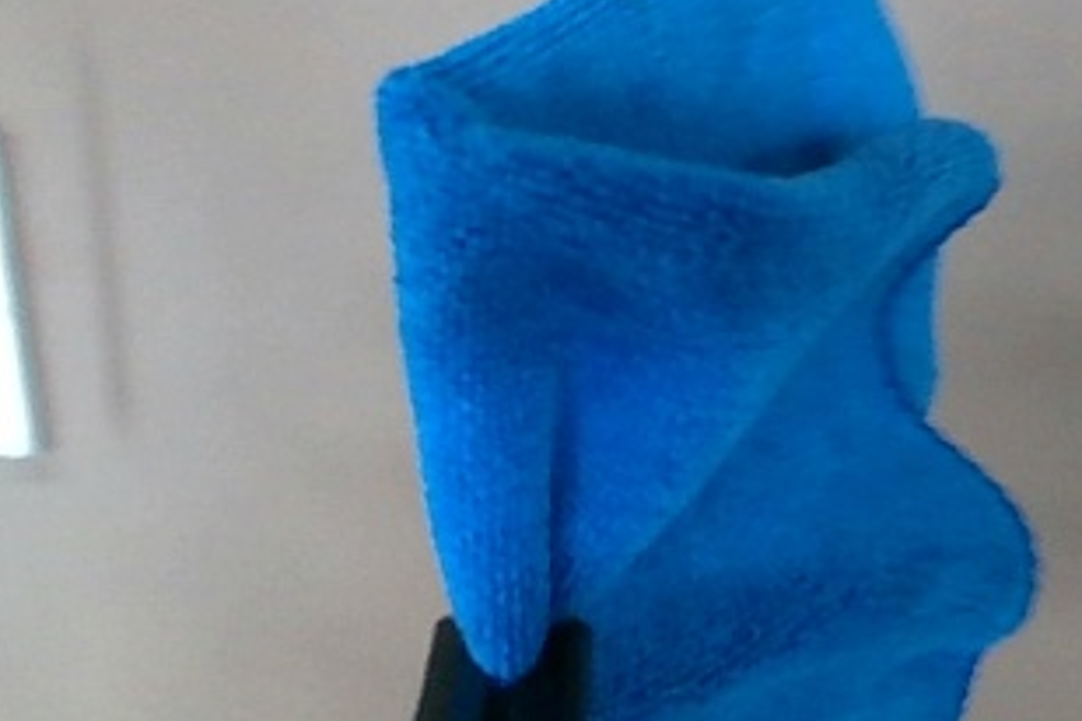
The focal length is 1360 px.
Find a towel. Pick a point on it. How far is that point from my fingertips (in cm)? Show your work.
Where the fingertips would meet: at (511, 691), depth: about 16.4 cm
Towel: at (681, 194), depth: about 13.7 cm
Forward = object depth - fingertip depth = 13.7 - 16.4 = -2.7 cm
Right of the fingertips: about 1.9 cm
Down from the fingertips: about -6.0 cm
Total distance = sqrt(forward^2 + right^2 + down^2) = sqrt((-2.7)^2 + 1.9^2 + (-6.0)^2) = 6.8 cm
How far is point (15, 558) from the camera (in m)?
1.033
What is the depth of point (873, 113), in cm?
14.9
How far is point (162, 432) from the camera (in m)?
0.875
